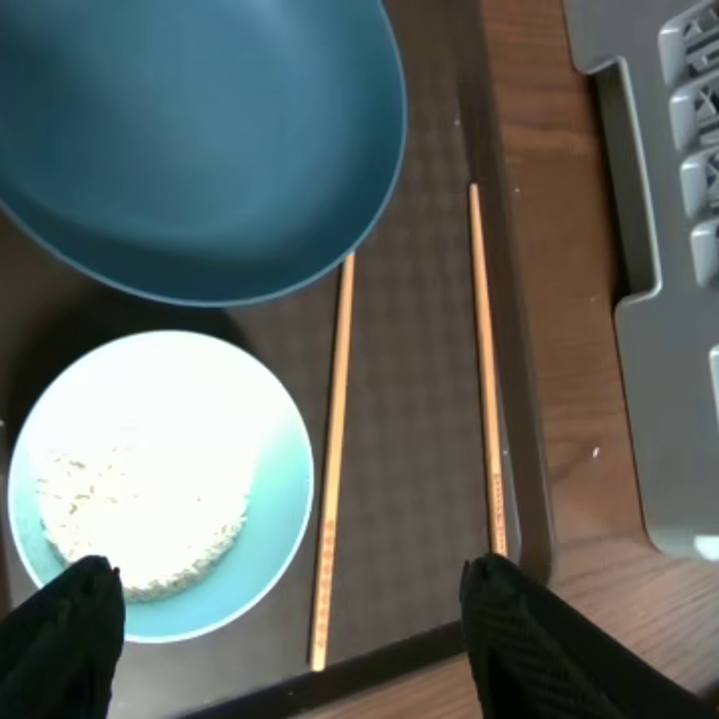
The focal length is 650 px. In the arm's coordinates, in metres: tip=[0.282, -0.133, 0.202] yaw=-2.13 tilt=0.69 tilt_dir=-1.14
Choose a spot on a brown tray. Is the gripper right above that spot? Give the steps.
Brown tray: pixel (30, 316)
Spot straight below the gripper: (90, 483)
Offset right in the image ≈ -0.026 m
Offset up in the image ≈ 0.071 m
Image right, in the arm's axes = (cos(yaw), sin(yaw)) = (cos(-2.13), sin(-2.13)) = (-0.531, -0.848)
Image up, in the arm's axes = (-sin(yaw), cos(yaw)) = (0.848, -0.531)
Move = offset right × image right + offset up × image up = -0.026 × (-0.531, -0.848) + 0.071 × (0.848, -0.531) = (0.074, -0.016) m
Target = tip + move = (0.282, -0.133) + (0.074, -0.016) = (0.356, -0.149) m
Length of the move = √(0.074² + (-0.016)²) = 0.076 m
Lined up (within 0.02 m)? 0.076 ≥ 0.02, so no
